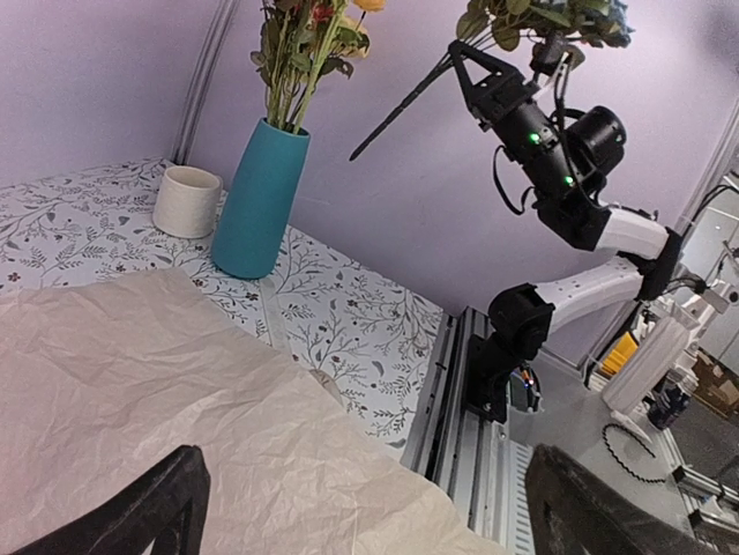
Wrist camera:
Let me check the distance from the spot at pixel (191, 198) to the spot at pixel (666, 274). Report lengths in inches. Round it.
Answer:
29 in.
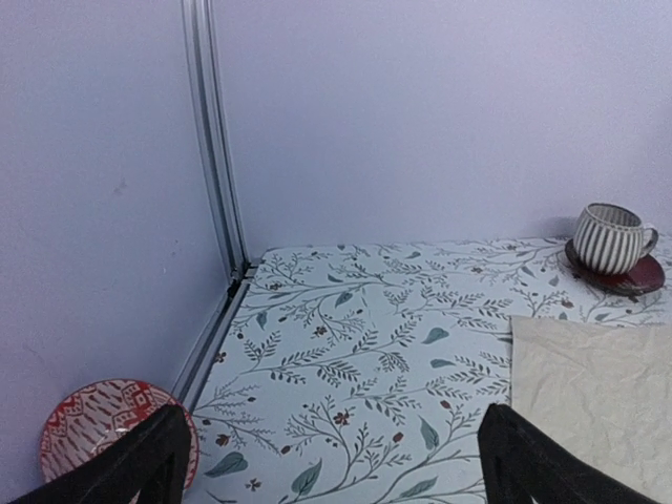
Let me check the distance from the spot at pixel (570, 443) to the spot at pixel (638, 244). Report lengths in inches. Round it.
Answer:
11 in.
